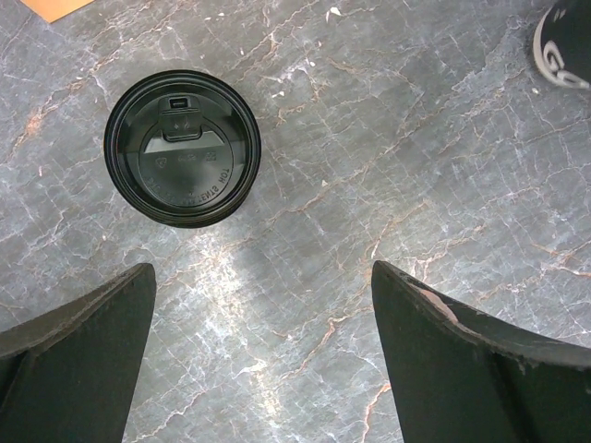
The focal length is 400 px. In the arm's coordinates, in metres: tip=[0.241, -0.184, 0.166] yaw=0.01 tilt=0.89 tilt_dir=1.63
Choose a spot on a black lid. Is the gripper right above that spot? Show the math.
Black lid: pixel (183, 134)
Spot straight below the gripper: (273, 248)
Offset right in the image: about -0.054 m
Offset up in the image: about 0.074 m
Image right, in the arm's axes = (cos(yaw), sin(yaw)) = (cos(0.01), sin(0.01)) = (1.000, 0.010)
Image up, in the arm's axes = (-sin(yaw), cos(yaw)) = (-0.010, 1.000)
Move = offset right * image right + offset up * image up = -0.054 * (1.000, 0.010) + 0.074 * (-0.010, 1.000) = (-0.055, 0.073) m
Goal = tip + move = (0.241, -0.184) + (-0.055, 0.073) = (0.186, -0.111) m
Distance to move = sqrt((-0.055)^2 + 0.073^2) = 0.091 m
Lined up (within 0.02 m)? 0.091 >= 0.02, so no
